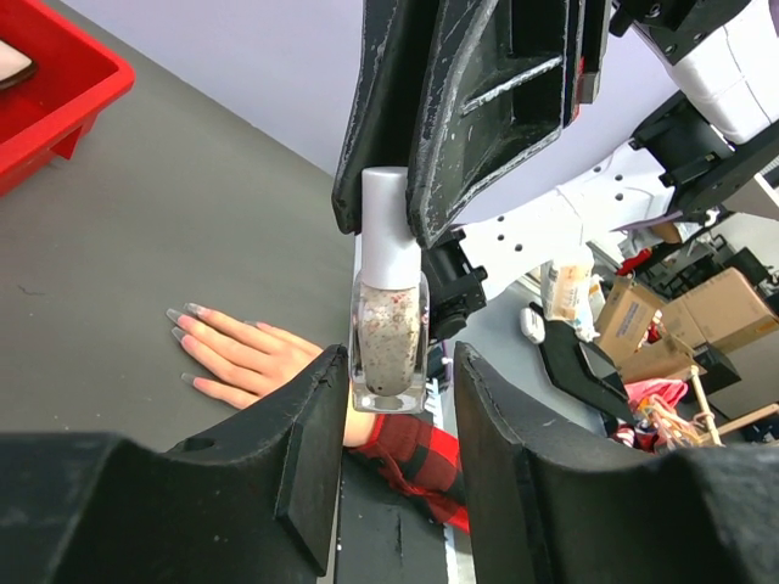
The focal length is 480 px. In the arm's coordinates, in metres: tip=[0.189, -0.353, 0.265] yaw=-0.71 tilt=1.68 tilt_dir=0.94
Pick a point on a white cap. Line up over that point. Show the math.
White cap: at (391, 250)
Where the gripper would land: (152, 567)
Offset right in the image ~ -0.026 m, after correcting for the viewing angle (in raw pixels, the point is right of the landing spot)
Offset up in the image ~ -0.002 m
Image right, in the arm's axes = (cos(yaw), sin(yaw)) = (cos(-0.71), sin(-0.71)) = (0.758, -0.652)
Image up, in the arm's axes = (-sin(yaw), cos(yaw)) = (0.652, 0.758)
Move = offset right * image right + offset up * image up = -0.026 * (0.758, -0.652) + (-0.002) * (0.652, 0.758) = (-0.021, 0.015) m
Target = tip + move = (0.189, -0.353) + (-0.021, 0.015) = (0.168, -0.338) m
Length of the move = sqrt((-0.021)**2 + 0.015**2) = 0.026 m
Already lined up (within 0.02 m)? 0.026 >= 0.02, so no
